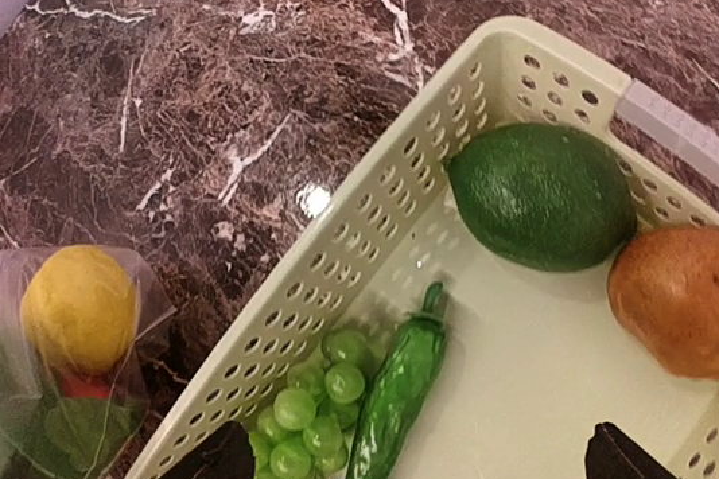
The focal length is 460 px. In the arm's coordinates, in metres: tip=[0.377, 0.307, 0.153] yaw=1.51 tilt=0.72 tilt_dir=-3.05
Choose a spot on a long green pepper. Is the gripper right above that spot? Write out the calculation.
Long green pepper: pixel (405, 378)
Where the gripper would land: (455, 391)
Offset right in the image ≈ -0.021 m
Offset up in the image ≈ 0.009 m
Image right, in the arm's axes = (cos(yaw), sin(yaw)) = (cos(1.51), sin(1.51)) = (0.061, 0.998)
Image up, in the arm's axes = (-sin(yaw), cos(yaw)) = (-0.998, 0.061)
Move = offset right × image right + offset up × image up = -0.021 × (0.061, 0.998) + 0.009 × (-0.998, 0.061) = (-0.010, -0.020) m
New position = tip + move = (0.377, 0.307) + (-0.010, -0.020) = (0.367, 0.287) m
Distance to move = √((-0.010)² + (-0.020)²) = 0.022 m
Lined up (within 0.02 m)? 0.022 ≥ 0.02, so no
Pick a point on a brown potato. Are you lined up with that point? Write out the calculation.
Brown potato: pixel (690, 292)
Where the gripper would land: (455, 391)
Offset right in the image ≈ 0.102 m
Offset up in the image ≈ 0.040 m
Image right, in the arm's axes = (cos(yaw), sin(yaw)) = (cos(1.51), sin(1.51)) = (0.061, 0.998)
Image up, in the arm's axes = (-sin(yaw), cos(yaw)) = (-0.998, 0.061)
Move = offset right × image right + offset up × image up = 0.102 × (0.061, 0.998) + 0.040 × (-0.998, 0.061) = (-0.034, 0.104) m
New position = tip + move = (0.377, 0.307) + (-0.034, 0.104) = (0.343, 0.411) m
Distance to move = √((-0.034)² + 0.104²) = 0.109 m
Lined up (within 0.02 m)? 0.109 ≥ 0.02, so no
